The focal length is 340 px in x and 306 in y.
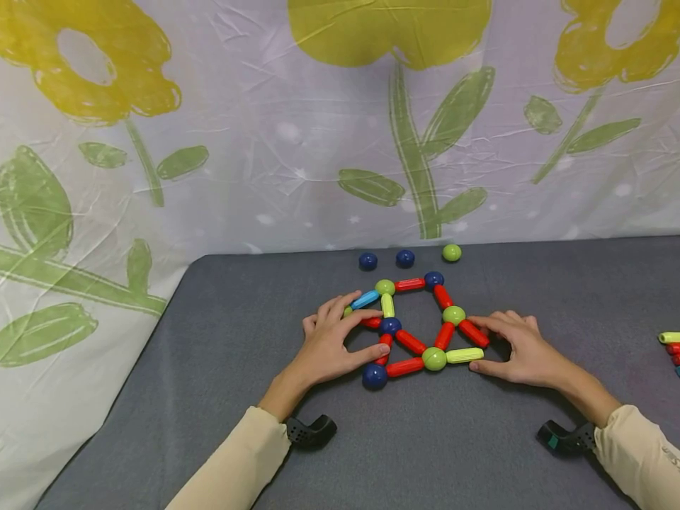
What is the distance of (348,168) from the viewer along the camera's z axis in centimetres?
52.3

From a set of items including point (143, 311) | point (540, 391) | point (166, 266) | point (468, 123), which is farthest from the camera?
point (166, 266)

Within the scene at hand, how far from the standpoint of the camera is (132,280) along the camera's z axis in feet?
1.97

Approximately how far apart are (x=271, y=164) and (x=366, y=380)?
373 mm

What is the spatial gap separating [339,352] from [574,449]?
0.982 ft

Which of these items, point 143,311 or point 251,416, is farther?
point 143,311

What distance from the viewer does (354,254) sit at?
0.69 m

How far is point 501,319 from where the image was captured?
0.47m

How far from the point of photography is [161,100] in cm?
47.8

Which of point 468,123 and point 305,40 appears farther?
point 468,123

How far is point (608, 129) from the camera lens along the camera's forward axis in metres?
0.45

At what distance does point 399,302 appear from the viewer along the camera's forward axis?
58.4 cm

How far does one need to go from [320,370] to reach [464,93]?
44.4 centimetres

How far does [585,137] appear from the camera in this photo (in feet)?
1.51

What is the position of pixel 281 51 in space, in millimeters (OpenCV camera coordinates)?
(-65, -256, 406)

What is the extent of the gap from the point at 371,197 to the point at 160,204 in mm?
349

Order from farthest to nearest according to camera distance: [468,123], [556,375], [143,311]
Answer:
[143,311] → [468,123] → [556,375]

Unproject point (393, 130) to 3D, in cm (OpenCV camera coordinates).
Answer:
(7.4, -19.0, 46.6)

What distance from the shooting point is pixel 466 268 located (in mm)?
611

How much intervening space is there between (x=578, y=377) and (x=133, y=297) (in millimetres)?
651

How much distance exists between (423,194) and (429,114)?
163mm

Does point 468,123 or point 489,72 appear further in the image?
point 468,123

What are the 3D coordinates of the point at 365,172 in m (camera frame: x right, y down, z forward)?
(0.041, -0.141, 0.532)
